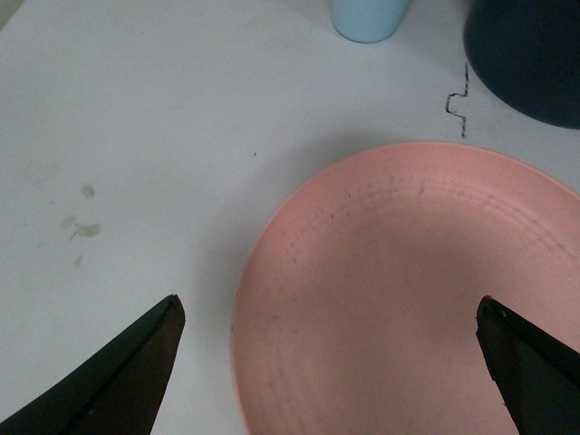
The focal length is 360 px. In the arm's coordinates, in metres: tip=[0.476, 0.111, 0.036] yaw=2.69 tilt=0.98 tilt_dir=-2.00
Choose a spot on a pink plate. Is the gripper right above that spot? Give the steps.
Pink plate: at (369, 272)
Where the gripper would land: (307, 348)
Offset right in the image ≈ 0.037 m
Offset up in the image ≈ 0.043 m
Image right, in the arm's axes = (cos(yaw), sin(yaw)) = (cos(2.69), sin(2.69)) = (-0.900, 0.436)
Image up, in the arm's axes = (-sin(yaw), cos(yaw)) = (-0.436, -0.900)
Move = offset right × image right + offset up × image up = 0.037 × (-0.900, 0.436) + 0.043 × (-0.436, -0.900) = (-0.052, -0.023) m
Goal = tip + move = (0.476, 0.111) + (-0.052, -0.023) = (0.424, 0.088) m
Distance to move = √((-0.052)² + (-0.023)²) = 0.057 m
Lined up (within 0.02 m)? 0.057 ≥ 0.02, so no
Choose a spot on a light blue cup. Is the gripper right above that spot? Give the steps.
Light blue cup: at (361, 20)
Where the gripper would land: (307, 348)
Offset right in the image ≈ 0.040 m
Offset up in the image ≈ 0.225 m
Image right, in the arm's axes = (cos(yaw), sin(yaw)) = (cos(2.69), sin(2.69)) = (-0.900, 0.436)
Image up, in the arm's axes = (-sin(yaw), cos(yaw)) = (-0.436, -0.900)
Move = offset right × image right + offset up × image up = 0.040 × (-0.900, 0.436) + 0.225 × (-0.436, -0.900) = (-0.134, -0.185) m
Goal = tip + move = (0.476, 0.111) + (-0.134, -0.185) = (0.342, -0.074) m
Distance to move = √((-0.134)² + (-0.185)²) = 0.228 m
Lined up (within 0.02 m)? 0.228 ≥ 0.02, so no
